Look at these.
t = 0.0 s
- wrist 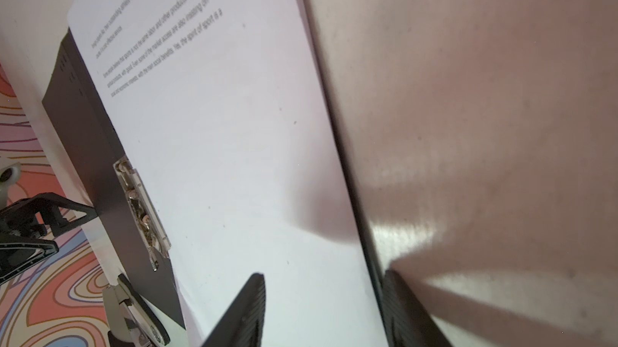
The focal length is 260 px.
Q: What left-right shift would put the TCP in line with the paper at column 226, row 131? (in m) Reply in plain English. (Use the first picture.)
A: Measured sideways from the fingers, the position of the paper at column 226, row 131 is 0.043 m left.
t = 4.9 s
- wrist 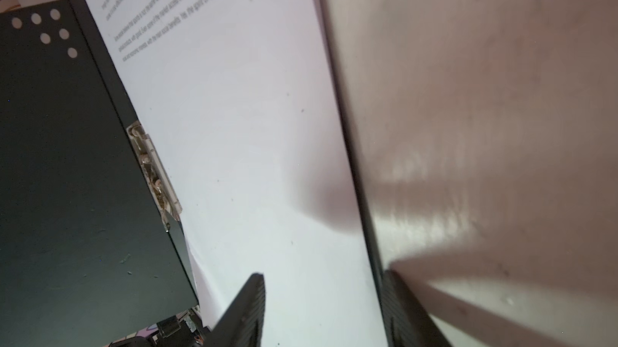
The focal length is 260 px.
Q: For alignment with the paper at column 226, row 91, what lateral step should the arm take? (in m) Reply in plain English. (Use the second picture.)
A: The horizontal offset in the image from the tool tip to the paper at column 226, row 91 is 0.041 m left.
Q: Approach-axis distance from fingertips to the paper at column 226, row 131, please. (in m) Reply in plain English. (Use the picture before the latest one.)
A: Along the gripper's pointing direction, the paper at column 226, row 131 lies ahead of the fingertips by 0.048 m.
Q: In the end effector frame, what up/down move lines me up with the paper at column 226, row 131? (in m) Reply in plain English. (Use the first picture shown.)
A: According to the wrist camera, the paper at column 226, row 131 sits relative to the claw's center line at 0.037 m up.
